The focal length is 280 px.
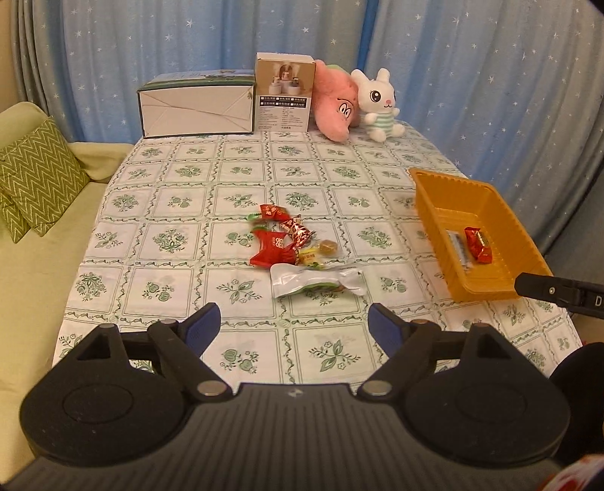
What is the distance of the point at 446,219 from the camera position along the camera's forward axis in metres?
0.483

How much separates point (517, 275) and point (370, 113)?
0.501 meters

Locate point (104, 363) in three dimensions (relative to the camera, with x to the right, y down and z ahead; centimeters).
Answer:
(-5.3, 3.5, 6.0)

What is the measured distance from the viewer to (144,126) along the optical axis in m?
0.567

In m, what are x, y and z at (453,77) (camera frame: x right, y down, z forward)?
(0.556, -0.567, 0.754)

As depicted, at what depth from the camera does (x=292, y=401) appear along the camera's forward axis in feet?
0.185

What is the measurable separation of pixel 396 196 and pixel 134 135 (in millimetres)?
1108

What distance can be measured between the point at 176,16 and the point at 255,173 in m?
0.722

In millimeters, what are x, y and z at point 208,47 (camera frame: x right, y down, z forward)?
(-292, -651, 764)

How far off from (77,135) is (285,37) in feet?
3.538

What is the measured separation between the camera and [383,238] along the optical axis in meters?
0.427

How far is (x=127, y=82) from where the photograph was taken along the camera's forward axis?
0.856 meters

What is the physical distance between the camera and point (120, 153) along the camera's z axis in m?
0.942

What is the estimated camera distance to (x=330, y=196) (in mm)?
489

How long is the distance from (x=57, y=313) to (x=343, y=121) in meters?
0.946

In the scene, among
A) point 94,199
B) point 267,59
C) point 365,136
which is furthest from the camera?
point 94,199

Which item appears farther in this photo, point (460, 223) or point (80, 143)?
point (80, 143)

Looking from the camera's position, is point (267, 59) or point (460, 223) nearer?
point (460, 223)

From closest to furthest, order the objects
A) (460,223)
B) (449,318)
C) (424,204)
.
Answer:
(449,318) < (424,204) < (460,223)

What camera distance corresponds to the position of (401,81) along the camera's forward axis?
0.762 m

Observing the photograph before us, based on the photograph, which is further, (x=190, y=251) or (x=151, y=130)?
(x=151, y=130)

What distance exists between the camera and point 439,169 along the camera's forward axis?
0.622 meters

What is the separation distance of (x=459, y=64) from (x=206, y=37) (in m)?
0.870
